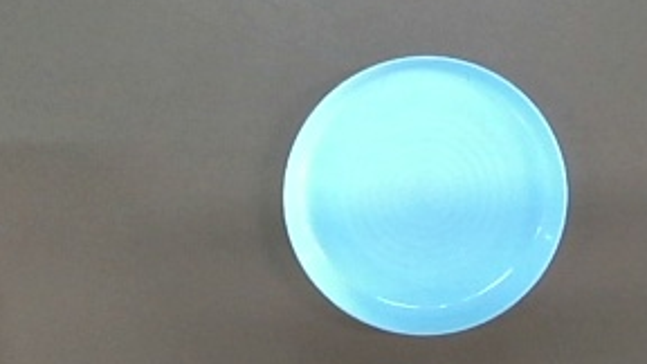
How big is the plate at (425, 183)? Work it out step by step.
Physical size ~ 18.6 cm
Edge pixels: (284, 195), (567, 195)
Size in pixels = 567 - 284 = 283 px
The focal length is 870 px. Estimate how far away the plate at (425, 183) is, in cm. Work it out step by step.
Distance from the camera = focal length * physical size / size in pixels = 870 * 18.6 / 283 = 57.2 cm
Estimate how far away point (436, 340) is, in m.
0.60
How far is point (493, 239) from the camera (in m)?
0.59
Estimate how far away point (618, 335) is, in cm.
60.1
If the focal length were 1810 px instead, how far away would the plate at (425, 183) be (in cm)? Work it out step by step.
Distance from the camera = focal length * physical size / size in pixels = 1810 * 18.6 / 283 = 119.0 cm
